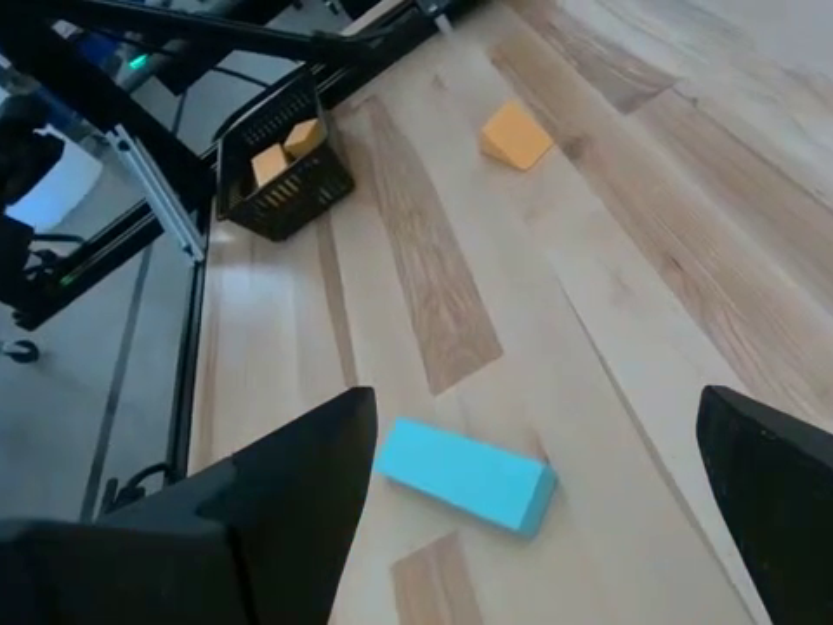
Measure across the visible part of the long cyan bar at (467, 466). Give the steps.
Physical size: about 3.0 cm
Edge pixels: (452, 506), (478, 441)
Apparent size = sqrt((478 - 452)^2 + (506 - 441)^2) = 70 px
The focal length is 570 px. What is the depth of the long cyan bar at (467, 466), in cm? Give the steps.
Distance from the camera = focal length * physical size / apparent size = 570 * 3.0 / 70 = 24.4 cm
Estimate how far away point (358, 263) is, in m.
0.413
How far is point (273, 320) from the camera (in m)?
0.427
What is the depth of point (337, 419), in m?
0.088
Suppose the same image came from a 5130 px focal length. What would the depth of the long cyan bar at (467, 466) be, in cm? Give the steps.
Distance from the camera = focal length * physical size / apparent size = 5130 * 3.0 / 70 = 219.9 cm
